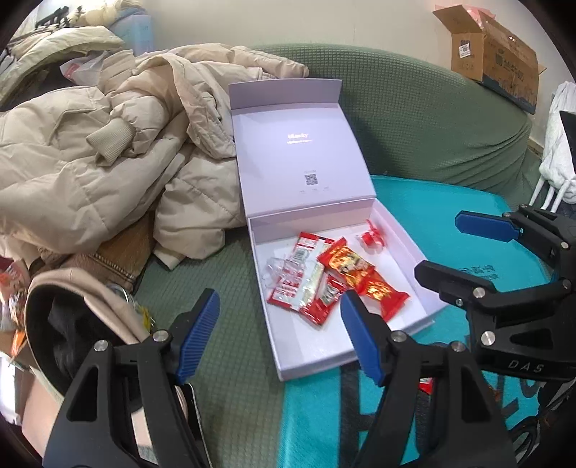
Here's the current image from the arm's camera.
point-to-point distance the surface at (341,162)–the lid near (301,151): 2.9 inches
point-to-point distance the surface at (239,179)–the surface at (255,115): 5.4 inches
point-to-point distance the surface at (226,238)–the surface at (353,84): 17.0 inches
point-to-point distance the surface at (219,256)–the surface at (226,348): 6.2 inches
the surface at (219,256) compared to the surface at (226,348), nearer: the surface at (226,348)
